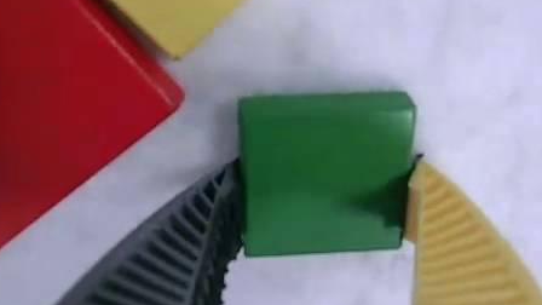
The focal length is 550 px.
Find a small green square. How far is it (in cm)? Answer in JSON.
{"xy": [324, 157], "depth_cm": 11.1}
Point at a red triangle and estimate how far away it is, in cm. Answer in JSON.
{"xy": [42, 88], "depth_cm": 10.8}
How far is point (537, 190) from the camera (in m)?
0.126
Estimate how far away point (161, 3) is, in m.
0.102
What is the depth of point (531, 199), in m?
0.126
